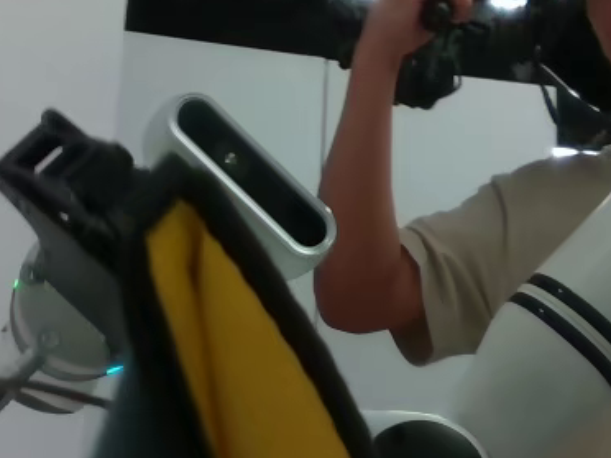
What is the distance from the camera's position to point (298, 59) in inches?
66.74

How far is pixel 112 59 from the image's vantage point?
914mm

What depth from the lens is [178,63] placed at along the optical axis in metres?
1.646

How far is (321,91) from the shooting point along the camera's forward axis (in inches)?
66.36

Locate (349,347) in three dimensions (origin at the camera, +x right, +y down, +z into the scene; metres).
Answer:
(0.068, 0.186, 1.562)

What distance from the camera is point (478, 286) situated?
0.805 meters

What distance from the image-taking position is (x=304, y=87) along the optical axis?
1.683m

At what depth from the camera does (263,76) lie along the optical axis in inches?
65.88

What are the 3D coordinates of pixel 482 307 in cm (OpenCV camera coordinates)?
(14.1, 6.3, 80.5)

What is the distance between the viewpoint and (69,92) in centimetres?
88.9

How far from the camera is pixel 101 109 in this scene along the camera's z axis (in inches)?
35.31
